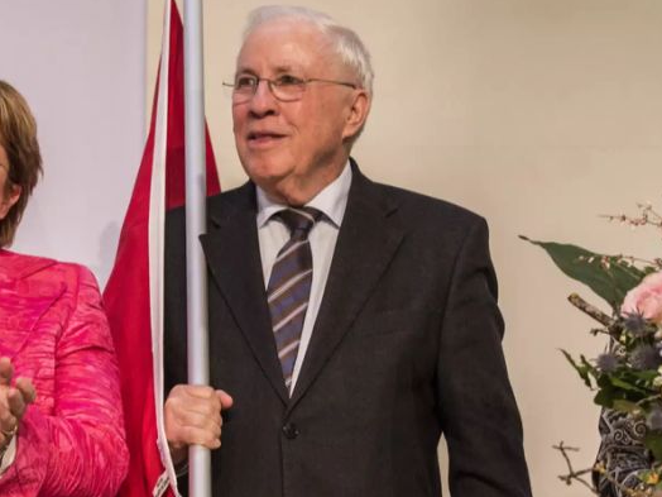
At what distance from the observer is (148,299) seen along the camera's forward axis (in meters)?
3.18

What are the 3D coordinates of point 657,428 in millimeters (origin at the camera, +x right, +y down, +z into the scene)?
(456, 251, 2369)

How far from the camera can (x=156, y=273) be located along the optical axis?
307 cm

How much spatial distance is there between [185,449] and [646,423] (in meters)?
0.89

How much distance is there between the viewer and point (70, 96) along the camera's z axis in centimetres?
367

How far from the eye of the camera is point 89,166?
3639 millimetres

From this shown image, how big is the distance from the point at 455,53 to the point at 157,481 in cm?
146

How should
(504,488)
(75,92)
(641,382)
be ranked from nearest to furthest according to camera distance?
(641,382)
(504,488)
(75,92)

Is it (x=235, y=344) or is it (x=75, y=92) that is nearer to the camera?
(x=235, y=344)

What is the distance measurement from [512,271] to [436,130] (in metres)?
0.37

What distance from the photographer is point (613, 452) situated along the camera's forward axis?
2904 millimetres

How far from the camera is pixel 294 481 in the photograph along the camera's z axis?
9.52 feet

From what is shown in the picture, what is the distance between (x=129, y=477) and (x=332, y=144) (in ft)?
2.41

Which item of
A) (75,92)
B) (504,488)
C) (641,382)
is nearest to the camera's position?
(641,382)

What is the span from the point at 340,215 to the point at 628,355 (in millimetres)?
850

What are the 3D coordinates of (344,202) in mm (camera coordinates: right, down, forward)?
(25, -86, 3213)

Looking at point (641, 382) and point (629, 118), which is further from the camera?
point (629, 118)

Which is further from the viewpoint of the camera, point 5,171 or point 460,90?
point 460,90

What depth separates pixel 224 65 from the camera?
384 centimetres

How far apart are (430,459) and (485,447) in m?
0.11

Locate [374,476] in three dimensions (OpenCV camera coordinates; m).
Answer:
(0.08, 0.39, 2.92)

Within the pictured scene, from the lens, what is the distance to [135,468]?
9.99ft

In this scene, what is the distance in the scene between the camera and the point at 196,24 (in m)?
3.11
